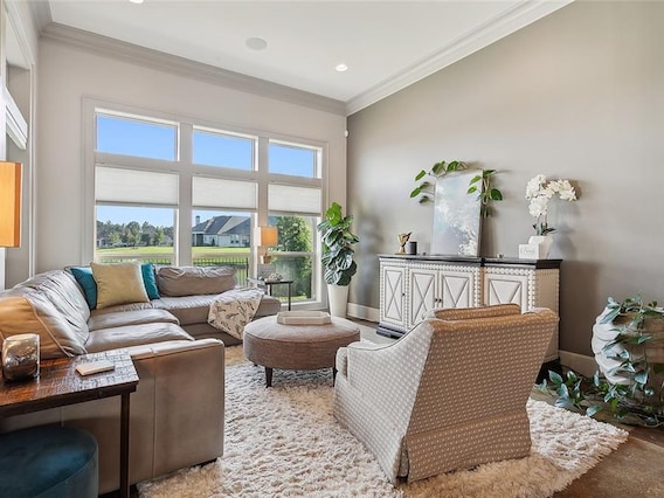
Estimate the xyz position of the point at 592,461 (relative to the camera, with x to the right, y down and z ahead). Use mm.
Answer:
(1382, 1130, 1991)

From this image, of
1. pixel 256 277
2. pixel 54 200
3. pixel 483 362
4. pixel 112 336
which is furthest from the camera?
pixel 256 277

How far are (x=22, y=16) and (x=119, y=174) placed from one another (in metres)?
1.79

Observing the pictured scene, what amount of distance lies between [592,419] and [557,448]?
0.59 metres

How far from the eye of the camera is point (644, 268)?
9.70 feet

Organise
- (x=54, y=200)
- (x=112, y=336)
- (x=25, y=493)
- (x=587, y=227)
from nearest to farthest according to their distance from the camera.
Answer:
(x=25, y=493) → (x=112, y=336) → (x=587, y=227) → (x=54, y=200)

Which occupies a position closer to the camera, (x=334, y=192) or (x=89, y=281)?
(x=89, y=281)

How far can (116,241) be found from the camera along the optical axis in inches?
175

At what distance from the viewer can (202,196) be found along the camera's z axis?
4.99 m

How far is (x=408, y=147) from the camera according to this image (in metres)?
5.04

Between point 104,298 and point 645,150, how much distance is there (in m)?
4.94

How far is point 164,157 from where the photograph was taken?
4742mm

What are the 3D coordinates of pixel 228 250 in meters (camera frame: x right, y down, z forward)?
(-1.52, 0.02, 5.26)

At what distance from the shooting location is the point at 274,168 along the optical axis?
5601mm

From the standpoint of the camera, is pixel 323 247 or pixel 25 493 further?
pixel 323 247

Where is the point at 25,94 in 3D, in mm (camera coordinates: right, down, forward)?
(-2928, -1477, 3344)

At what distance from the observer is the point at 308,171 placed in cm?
597

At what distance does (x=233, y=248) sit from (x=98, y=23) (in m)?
3.04

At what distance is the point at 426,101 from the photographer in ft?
15.7

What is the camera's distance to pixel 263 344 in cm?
272

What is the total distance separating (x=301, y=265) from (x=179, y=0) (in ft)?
12.5

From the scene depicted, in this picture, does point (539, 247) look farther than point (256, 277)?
No

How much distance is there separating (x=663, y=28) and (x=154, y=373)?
4.21 meters
